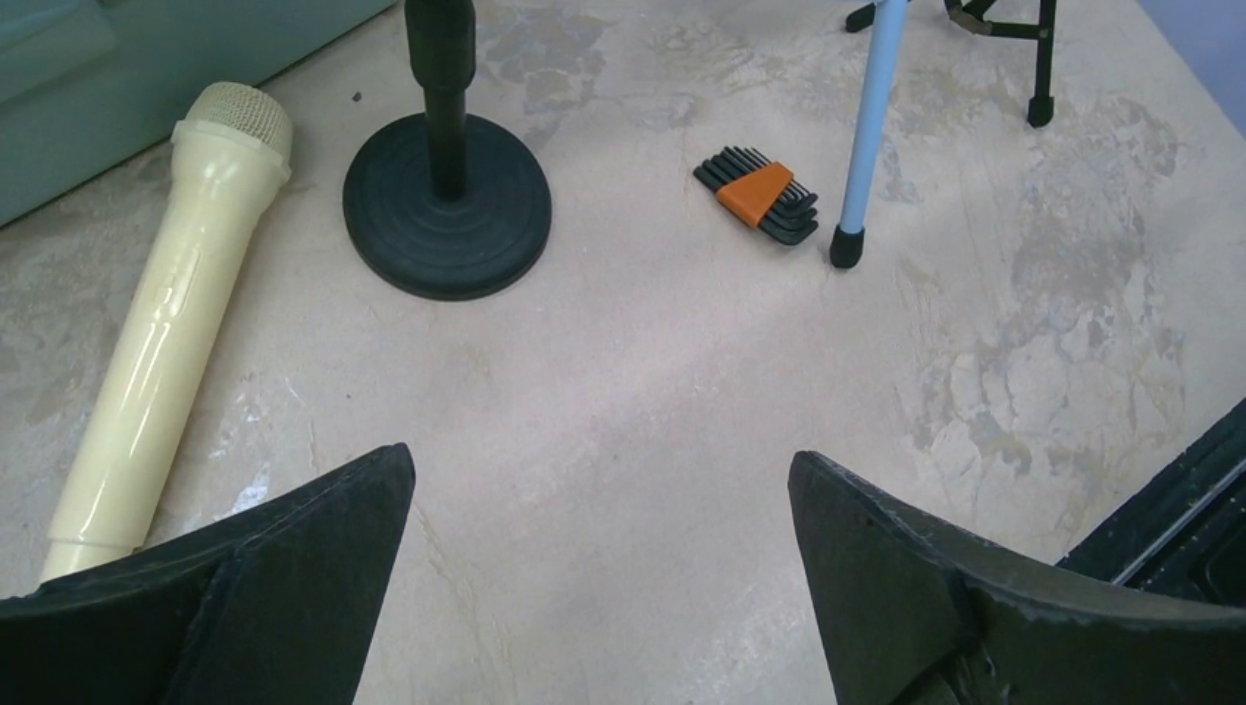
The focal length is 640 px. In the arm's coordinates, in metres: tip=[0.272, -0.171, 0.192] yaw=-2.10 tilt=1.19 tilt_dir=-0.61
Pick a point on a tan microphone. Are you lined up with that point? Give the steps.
Tan microphone: pixel (235, 131)
Going straight down, the gripper lands at: (539, 524)
Offset right in the picture ≈ -0.153 m
Offset up in the picture ≈ 0.165 m
Picture right, in the arm's axes = (cos(yaw), sin(yaw)) = (cos(-2.10), sin(-2.10)) = (-0.505, -0.863)
Picture up, in the arm's axes = (-sin(yaw), cos(yaw)) = (0.863, -0.505)
Move = offset right * picture right + offset up * picture up = -0.153 * (-0.505, -0.863) + 0.165 * (0.863, -0.505) = (0.220, 0.049) m
New position = tip + move = (0.272, -0.171) + (0.220, 0.049) = (0.492, -0.122) m
Length of the move = sqrt(0.220^2 + 0.049^2) = 0.225 m
Lined up (within 0.02 m)? 0.225 >= 0.02, so no
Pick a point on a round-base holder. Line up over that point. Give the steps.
Round-base holder: pixel (451, 250)
Going straight down, the gripper lands at: (539, 524)
Offset right in the picture ≈ -0.055 m
Offset up in the picture ≈ 0.134 m
Picture right, in the arm's axes = (cos(yaw), sin(yaw)) = (cos(-2.10), sin(-2.10)) = (-0.505, -0.863)
Picture up, in the arm's axes = (-sin(yaw), cos(yaw)) = (0.863, -0.505)
Move = offset right * picture right + offset up * picture up = -0.055 * (-0.505, -0.863) + 0.134 * (0.863, -0.505) = (0.143, -0.020) m
New position = tip + move = (0.272, -0.171) + (0.143, -0.020) = (0.415, -0.191) m
Length of the move = sqrt(0.143^2 + (-0.020)^2) = 0.144 m
Lined up before the move (within 0.02 m)? 0.144 >= 0.02, so no
